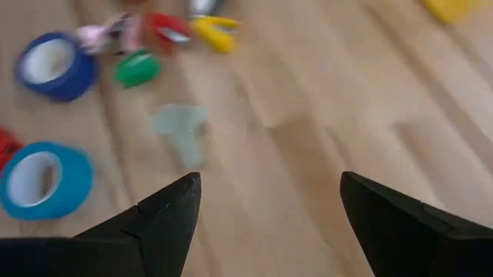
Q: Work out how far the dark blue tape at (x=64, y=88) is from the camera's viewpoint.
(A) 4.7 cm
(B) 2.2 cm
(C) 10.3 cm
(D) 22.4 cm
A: D
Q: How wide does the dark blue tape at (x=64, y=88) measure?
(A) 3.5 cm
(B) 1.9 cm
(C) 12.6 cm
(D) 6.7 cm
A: D
